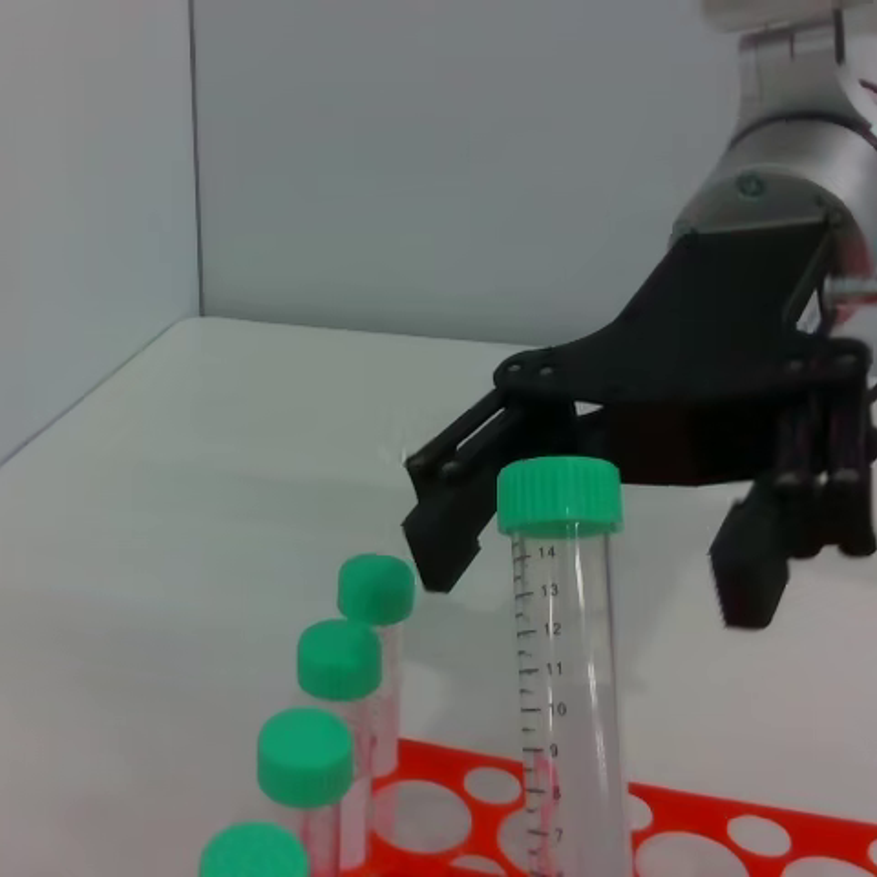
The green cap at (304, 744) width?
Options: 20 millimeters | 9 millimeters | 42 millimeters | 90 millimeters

20 millimeters

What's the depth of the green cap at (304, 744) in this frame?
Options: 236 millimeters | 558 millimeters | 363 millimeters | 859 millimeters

236 millimeters

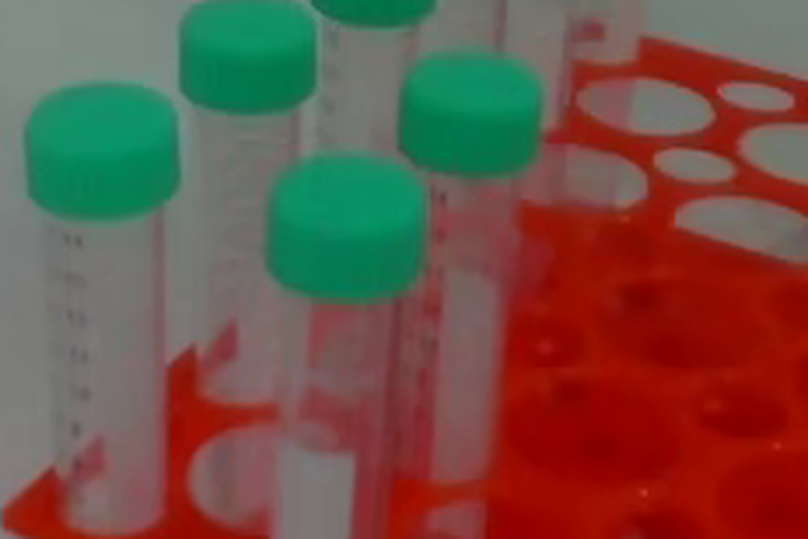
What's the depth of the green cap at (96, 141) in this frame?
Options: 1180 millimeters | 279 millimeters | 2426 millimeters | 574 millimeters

279 millimeters

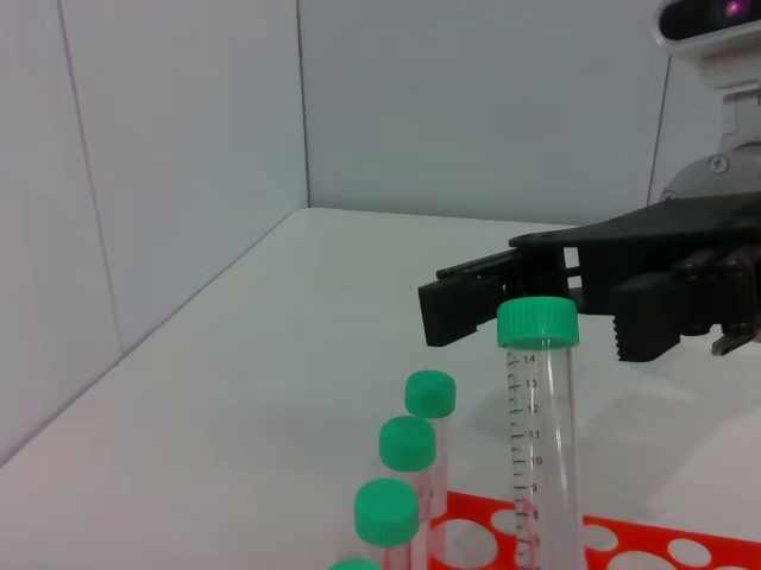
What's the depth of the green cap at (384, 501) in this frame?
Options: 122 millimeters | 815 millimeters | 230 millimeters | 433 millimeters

230 millimeters

